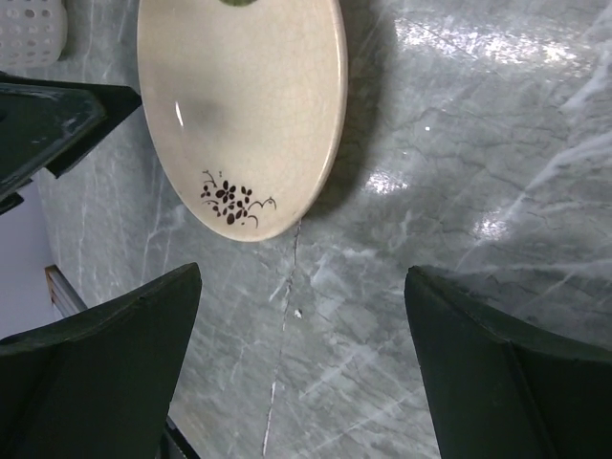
**Question:** Left/right offset of the tan plate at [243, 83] with respect to the end effector?
**Answer:** left by 30 mm

